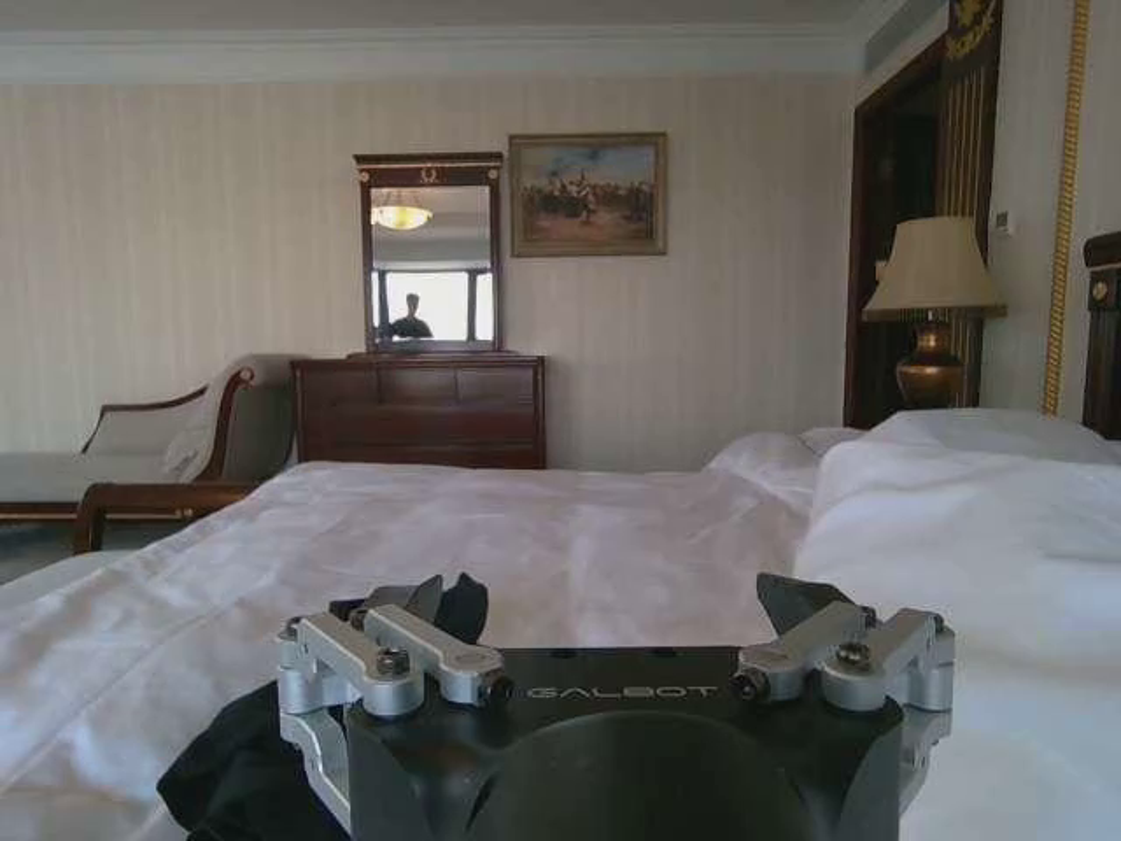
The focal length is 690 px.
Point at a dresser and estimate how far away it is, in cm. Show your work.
Location: (461, 410)
Edges: (296, 409), (543, 409)
Apparent span = 543 - 296 = 247 px
Actual span: about 112.4 cm
Depth = focal length * actual span / apparent span = 690 * 112.4 / 247 = 314.0 cm
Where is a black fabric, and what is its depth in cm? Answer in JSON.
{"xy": [235, 787], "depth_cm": 39.8}
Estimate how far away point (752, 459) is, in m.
1.543
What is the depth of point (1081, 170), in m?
1.922
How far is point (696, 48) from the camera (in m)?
3.404
